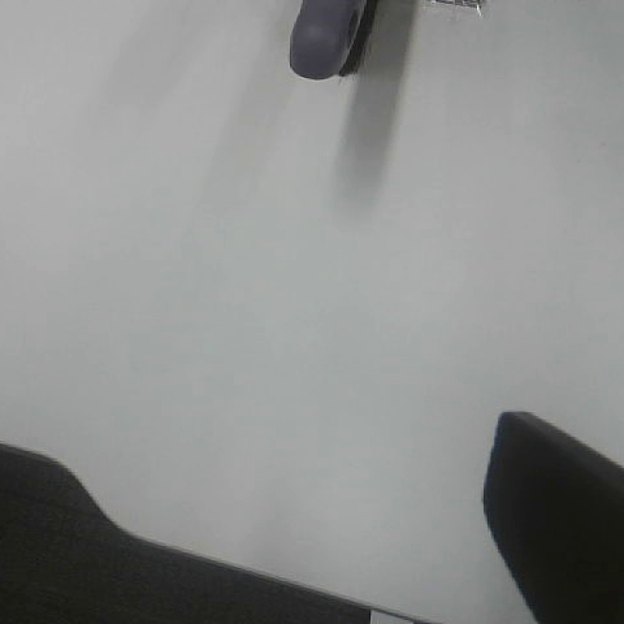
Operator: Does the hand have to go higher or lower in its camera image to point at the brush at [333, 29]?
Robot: Up.
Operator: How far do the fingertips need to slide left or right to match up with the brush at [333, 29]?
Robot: 1.9 inches right.
